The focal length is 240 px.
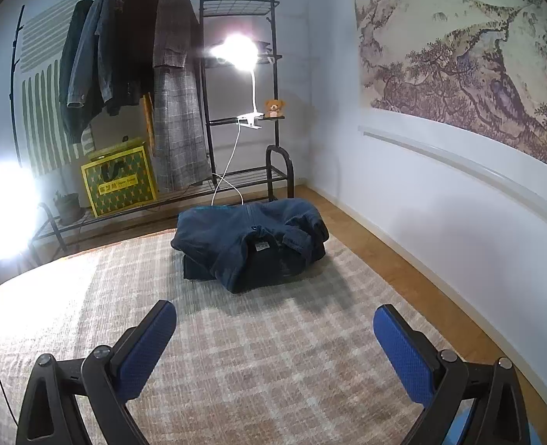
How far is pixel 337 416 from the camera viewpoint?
0.20 meters

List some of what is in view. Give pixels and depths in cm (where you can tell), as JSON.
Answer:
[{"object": "white wall", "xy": [445, 204], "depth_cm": 74.8}, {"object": "small teddy bear", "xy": [274, 108], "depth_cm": 105.3}, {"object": "yellow-green bag", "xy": [120, 181], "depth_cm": 93.6}, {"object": "black clothes rack", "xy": [204, 79]}, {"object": "clip lamp", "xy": [236, 53]}, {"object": "bedcover", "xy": [271, 371], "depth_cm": 26.9}]

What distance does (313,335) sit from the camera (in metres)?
0.32

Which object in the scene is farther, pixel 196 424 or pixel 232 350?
pixel 232 350

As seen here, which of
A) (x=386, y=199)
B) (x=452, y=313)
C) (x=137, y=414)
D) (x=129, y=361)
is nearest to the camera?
(x=129, y=361)

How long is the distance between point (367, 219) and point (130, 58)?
1360 mm

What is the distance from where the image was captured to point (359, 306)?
14.04 inches

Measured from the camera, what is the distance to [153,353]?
0.254 ft

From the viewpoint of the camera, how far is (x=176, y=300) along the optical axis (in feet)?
1.29

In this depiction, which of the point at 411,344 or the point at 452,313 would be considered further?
the point at 452,313

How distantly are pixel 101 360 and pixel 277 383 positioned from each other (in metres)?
0.26

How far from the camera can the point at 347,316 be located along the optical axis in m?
0.34

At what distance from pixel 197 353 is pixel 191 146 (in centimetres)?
83.1

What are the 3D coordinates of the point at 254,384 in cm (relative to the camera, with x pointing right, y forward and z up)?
(-2.3, 25.2, -20.4)

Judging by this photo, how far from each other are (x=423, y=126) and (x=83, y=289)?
120.9 cm

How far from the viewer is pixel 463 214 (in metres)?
0.67

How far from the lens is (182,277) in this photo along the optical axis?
0.45 meters

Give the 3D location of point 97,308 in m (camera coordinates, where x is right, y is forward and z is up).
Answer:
(-0.359, 0.369, -0.171)
